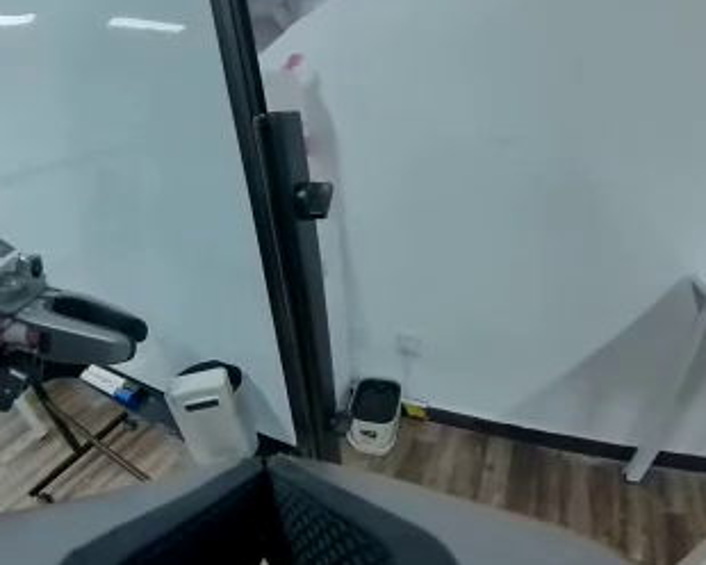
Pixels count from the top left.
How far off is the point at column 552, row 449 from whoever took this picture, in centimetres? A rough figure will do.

126

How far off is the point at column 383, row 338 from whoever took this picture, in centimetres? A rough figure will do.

134

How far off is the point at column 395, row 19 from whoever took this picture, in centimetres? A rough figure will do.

88

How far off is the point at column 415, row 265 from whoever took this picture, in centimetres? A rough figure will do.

118

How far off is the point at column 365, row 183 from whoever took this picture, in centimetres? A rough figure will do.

112

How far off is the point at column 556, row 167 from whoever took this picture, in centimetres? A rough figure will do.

93

